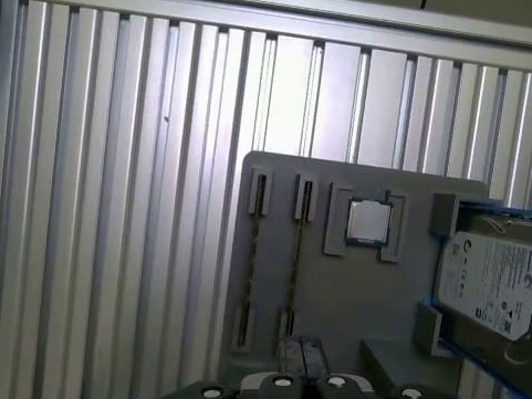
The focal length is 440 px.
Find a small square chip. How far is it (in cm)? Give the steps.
Position in the image: (365, 222)
Edges: (365, 244), (371, 200)
Size in pixels = sqrt((371 - 365)**2 + (244 - 200)**2) = 44 px
Actual size ~ 3.5 cm
Distance = focal length * actual size / size in pixels = 440 * 3.5 / 44 = 35.0 cm
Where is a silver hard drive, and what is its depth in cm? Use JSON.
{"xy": [512, 286], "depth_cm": 26.5}
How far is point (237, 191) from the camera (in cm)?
35.9
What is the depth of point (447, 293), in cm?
33.8
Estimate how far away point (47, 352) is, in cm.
36.1
